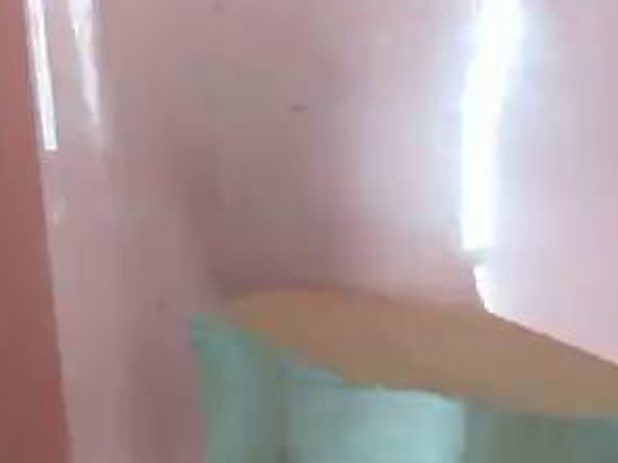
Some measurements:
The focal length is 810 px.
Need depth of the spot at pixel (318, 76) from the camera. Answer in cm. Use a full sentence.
The spot at pixel (318, 76) lies at roughly 26.5 centimetres from the camera.
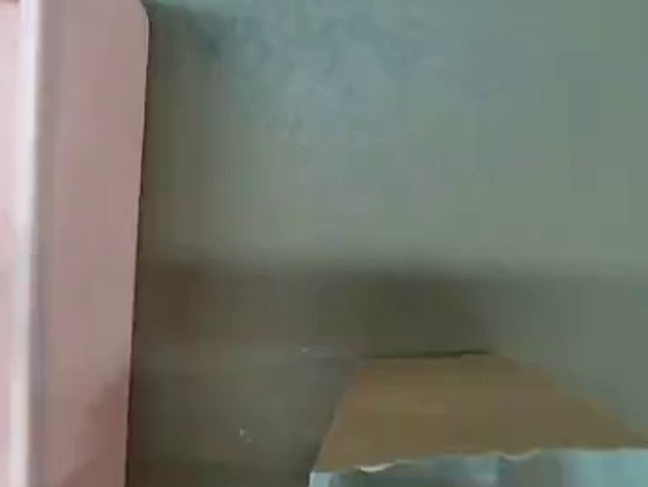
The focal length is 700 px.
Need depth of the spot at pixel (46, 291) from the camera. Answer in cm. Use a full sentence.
The spot at pixel (46, 291) lies at roughly 15.4 centimetres from the camera.
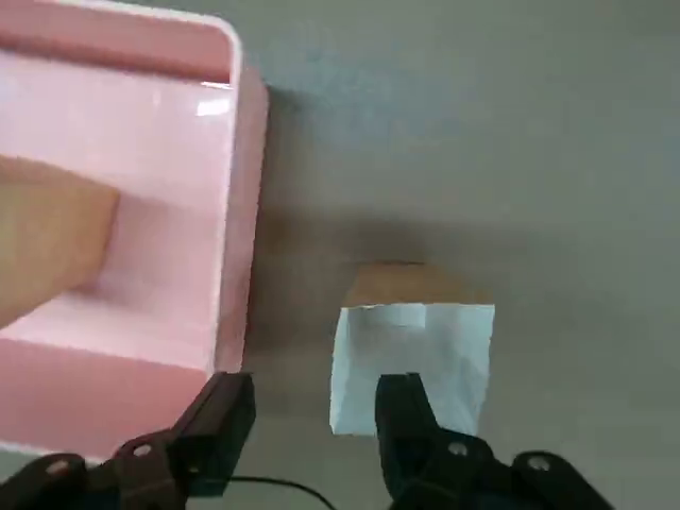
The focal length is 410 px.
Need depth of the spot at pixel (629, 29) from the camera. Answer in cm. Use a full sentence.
The spot at pixel (629, 29) lies at roughly 26.0 centimetres from the camera.
